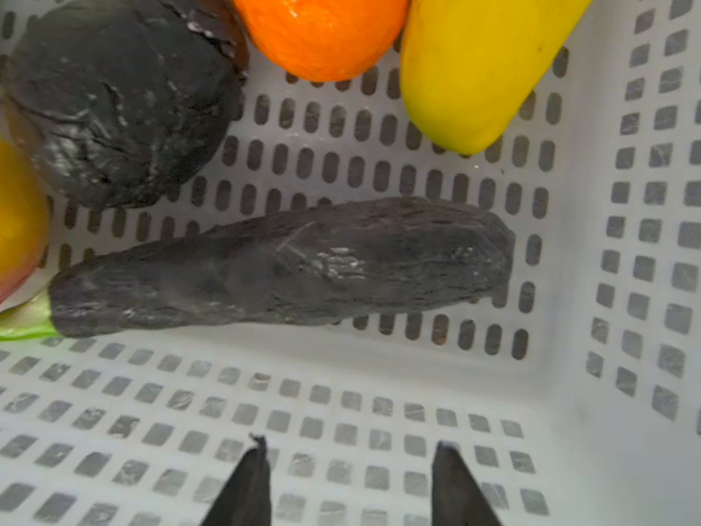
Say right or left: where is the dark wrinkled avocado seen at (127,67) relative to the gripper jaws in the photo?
Left.
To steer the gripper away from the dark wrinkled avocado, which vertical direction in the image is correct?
Down.
